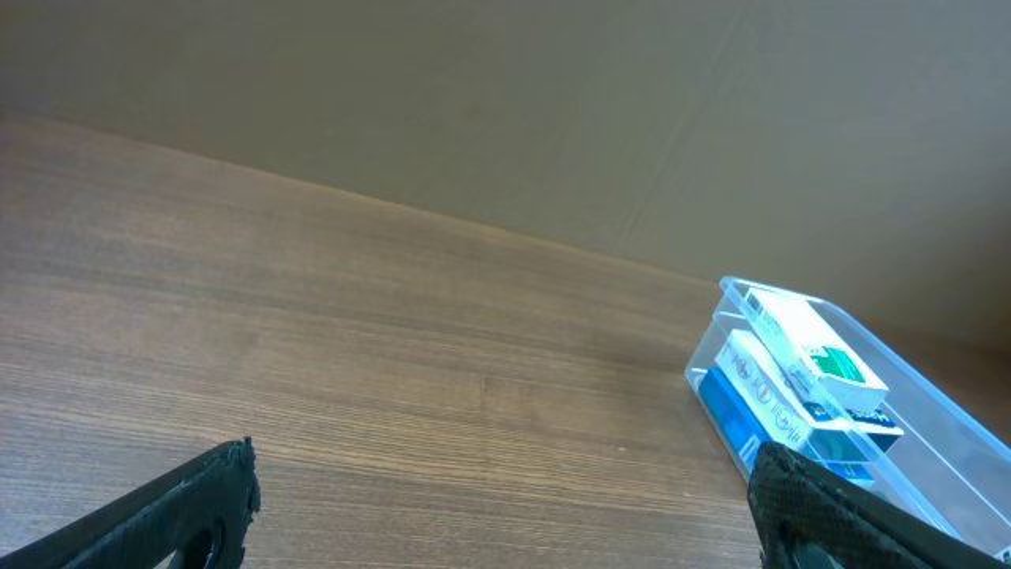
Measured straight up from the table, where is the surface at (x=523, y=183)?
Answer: It's 6.3 cm up.
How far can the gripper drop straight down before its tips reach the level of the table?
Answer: I'd estimate 17.3 cm.
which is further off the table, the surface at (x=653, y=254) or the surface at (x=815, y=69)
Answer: It's the surface at (x=815, y=69).
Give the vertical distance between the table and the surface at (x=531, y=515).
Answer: It's 0.0 cm up.
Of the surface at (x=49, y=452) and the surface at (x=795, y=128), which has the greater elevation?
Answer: The surface at (x=795, y=128) is higher.
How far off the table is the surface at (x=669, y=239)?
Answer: Its height is 4.3 cm.
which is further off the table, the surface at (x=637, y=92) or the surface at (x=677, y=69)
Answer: It's the surface at (x=677, y=69).
